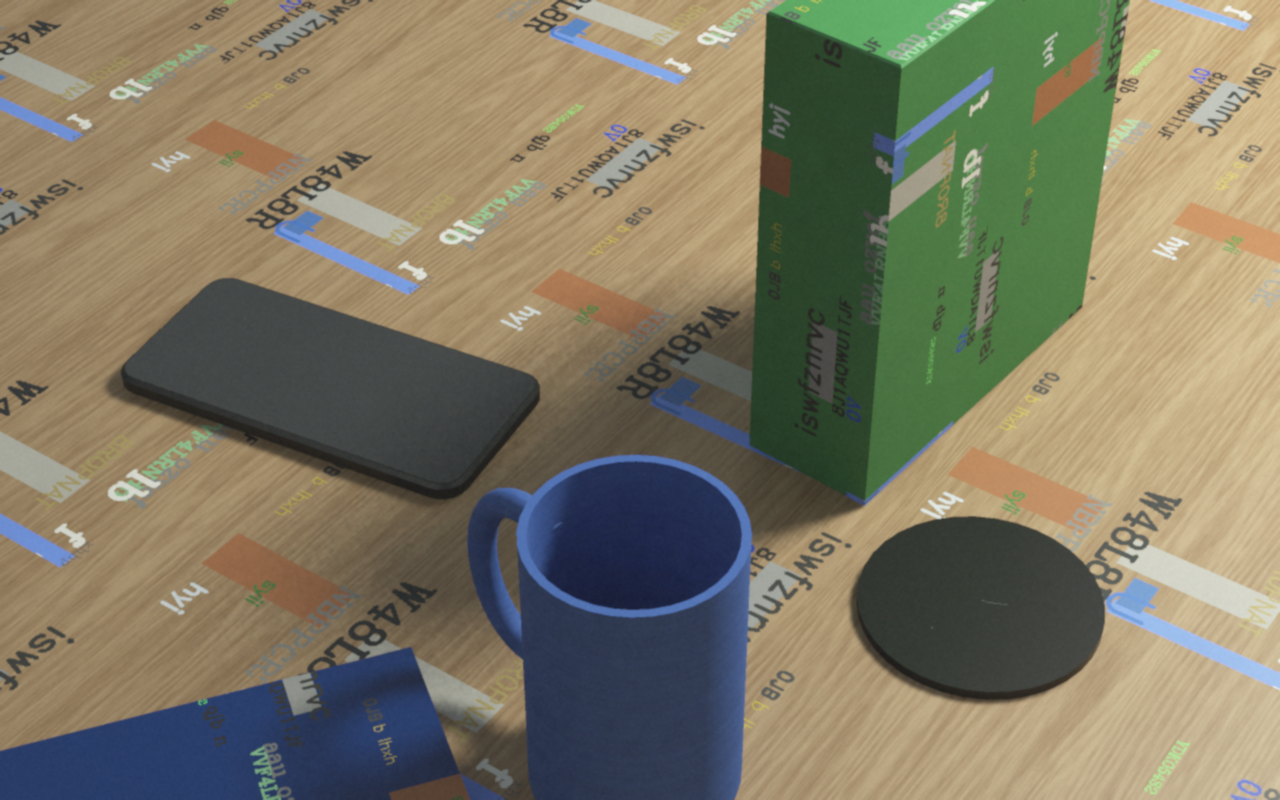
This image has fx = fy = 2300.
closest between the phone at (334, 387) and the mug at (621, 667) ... mug
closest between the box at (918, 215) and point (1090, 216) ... box at (918, 215)
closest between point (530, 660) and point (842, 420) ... point (530, 660)
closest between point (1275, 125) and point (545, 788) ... point (545, 788)
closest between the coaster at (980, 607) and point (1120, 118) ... coaster at (980, 607)
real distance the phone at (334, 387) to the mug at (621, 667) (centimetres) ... 26
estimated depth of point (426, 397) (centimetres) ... 91
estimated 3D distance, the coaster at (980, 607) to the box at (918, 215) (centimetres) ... 14
